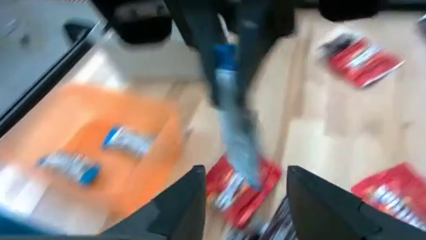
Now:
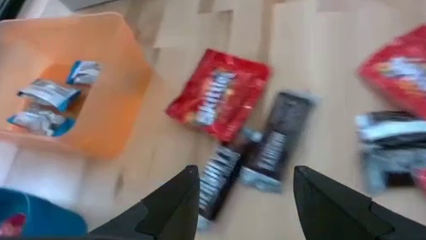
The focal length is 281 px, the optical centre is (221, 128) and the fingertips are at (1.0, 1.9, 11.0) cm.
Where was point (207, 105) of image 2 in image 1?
[226, 193]
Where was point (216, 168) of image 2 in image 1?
out of view
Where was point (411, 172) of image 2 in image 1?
out of view
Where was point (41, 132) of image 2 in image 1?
[68, 176]
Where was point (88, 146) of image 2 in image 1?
[121, 206]
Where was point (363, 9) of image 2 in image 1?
[359, 141]
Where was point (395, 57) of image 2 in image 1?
[379, 186]
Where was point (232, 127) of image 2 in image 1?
[244, 216]
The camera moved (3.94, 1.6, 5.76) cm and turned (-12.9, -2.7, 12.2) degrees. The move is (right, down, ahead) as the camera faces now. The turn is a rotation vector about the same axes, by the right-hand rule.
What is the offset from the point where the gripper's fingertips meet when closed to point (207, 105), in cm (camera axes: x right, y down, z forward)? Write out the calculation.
Match in image 1: (226, 193)
Lens distortion: small
Corrected for the turn = (226, 193) rotated by (12.9, 2.7, -12.2) degrees = (246, 125)
Shift in x = 246 − 207 = 39 px
Pixels from centre = 246 − 221 = 25 px
Depth = (focal length × move right − pixels from centre × move ahead) / shift = (281 × 3.94 − 25 × 5.76) / 39 = (1107.14 − 144) / 39 = 963.14 / 39 = 24.7 cm
Right of the camera = (x − centre x) × depth / focal length = (207 − 221) × 24.7 / 281 = -1.2 cm
Down from the camera = (y − centre y) × depth / focal length = (105 − 128) × 24.7 / 281 = -2.0 cm
Offset = (right, down, depth) − fingertips = (-1.2, -2.0, 24.7) − (1.0, 1.9, 11.0) = (-2.2, -3.9, 13.7) cm
Would the fingertips close on that exact spot? no
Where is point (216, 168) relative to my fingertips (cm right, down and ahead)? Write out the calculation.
Match in image 1: out of view, so can't triangulate
Depth ≈ 22.1 cm
Right of the camera = (x − centre x) × depth / focal length = (216 − 221) × 22.1 / 281 = -0.4 cm
Down from the camera = (y − centre y) × depth / focal length = (168 − 128) × 22.1 / 281 = 3.1 cm
Offset = (right, down, depth) − fingertips = (-0.4, 3.1, 22.1) − (1.0, 1.9, 11.0) = (-1.4, 1.2, 11.1) cm
Would the fingertips close on that exact spot? no
